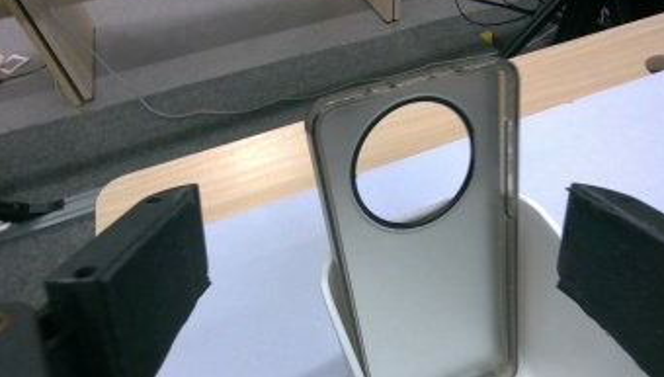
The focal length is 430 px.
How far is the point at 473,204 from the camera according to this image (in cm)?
17.4

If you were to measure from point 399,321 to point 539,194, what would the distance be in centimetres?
17.2

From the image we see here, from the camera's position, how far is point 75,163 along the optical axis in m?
1.364

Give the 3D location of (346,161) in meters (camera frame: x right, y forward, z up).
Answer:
(0.005, 0.146, 0.009)

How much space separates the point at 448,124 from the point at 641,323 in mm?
325

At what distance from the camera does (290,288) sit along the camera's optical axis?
270 mm

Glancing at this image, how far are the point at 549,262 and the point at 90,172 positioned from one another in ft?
4.701

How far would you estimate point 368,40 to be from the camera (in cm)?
167.4

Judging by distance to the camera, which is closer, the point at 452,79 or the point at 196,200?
the point at 196,200

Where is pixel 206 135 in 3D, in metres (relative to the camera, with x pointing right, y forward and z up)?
(-0.410, 1.401, 0.174)

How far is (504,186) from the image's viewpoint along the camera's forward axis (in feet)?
0.568

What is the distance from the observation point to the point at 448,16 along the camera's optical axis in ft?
5.712

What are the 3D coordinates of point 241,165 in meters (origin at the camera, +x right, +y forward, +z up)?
(-0.077, 0.367, 0.020)

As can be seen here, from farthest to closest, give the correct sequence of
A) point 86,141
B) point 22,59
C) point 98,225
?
point 22,59
point 86,141
point 98,225

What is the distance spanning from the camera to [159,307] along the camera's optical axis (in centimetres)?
7.7

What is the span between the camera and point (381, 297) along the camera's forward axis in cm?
17.6

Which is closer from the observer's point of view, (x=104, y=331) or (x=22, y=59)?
(x=104, y=331)

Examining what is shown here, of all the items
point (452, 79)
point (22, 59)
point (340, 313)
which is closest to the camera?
point (452, 79)

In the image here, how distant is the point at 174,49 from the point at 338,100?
1.827 m

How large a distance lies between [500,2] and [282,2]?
3.202ft

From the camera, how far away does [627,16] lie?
48.93 inches

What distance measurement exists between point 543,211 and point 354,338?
0.309 feet

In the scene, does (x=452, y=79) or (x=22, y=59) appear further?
(x=22, y=59)
